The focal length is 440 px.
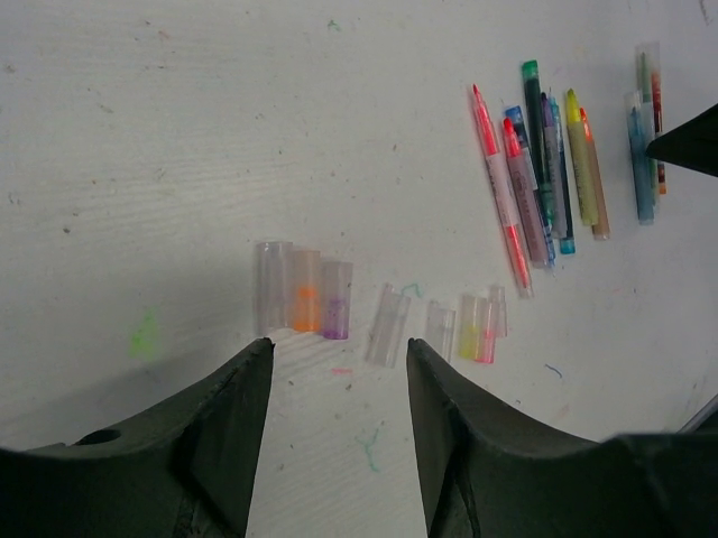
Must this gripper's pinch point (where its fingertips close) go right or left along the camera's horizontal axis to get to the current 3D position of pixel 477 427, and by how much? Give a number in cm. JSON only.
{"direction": "right", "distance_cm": 2.8}

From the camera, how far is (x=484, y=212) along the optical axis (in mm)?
284

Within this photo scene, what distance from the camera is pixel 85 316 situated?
0.165 metres

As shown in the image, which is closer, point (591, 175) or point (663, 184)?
point (591, 175)

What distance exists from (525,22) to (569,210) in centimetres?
13.7

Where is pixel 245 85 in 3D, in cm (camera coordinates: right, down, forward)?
(-5.5, -8.5, 19.8)

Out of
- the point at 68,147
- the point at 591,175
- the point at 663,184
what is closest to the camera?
the point at 68,147

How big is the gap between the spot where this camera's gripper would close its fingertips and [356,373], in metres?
0.088

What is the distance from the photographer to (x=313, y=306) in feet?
0.692

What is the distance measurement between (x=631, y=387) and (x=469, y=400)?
377mm

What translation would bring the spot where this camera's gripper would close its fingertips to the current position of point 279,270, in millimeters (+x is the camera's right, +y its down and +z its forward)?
(-32, -25, 58)

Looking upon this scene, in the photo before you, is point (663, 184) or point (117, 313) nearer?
point (117, 313)

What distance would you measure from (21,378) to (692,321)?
56.1 centimetres

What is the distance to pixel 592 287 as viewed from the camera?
0.354 metres

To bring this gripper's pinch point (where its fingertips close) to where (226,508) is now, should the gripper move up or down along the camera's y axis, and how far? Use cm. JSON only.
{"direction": "down", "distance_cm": 2.6}

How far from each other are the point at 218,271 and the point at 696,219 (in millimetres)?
504

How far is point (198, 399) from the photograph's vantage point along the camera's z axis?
0.299 feet

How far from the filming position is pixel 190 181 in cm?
18.5

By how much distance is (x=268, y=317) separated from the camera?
0.671 feet

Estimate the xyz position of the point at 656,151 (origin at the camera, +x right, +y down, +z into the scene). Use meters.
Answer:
(0.237, -0.099, 0.353)

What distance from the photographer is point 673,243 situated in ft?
1.430

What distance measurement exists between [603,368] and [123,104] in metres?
0.381

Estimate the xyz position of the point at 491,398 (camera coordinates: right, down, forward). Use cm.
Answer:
(2.7, 2.7, 9.4)

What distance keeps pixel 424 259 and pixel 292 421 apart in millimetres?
116

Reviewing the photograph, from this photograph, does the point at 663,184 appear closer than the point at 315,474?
No

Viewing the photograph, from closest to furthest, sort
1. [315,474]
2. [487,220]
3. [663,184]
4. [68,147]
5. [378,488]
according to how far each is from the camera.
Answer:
[68,147]
[315,474]
[378,488]
[487,220]
[663,184]

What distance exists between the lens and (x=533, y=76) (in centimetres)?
30.2
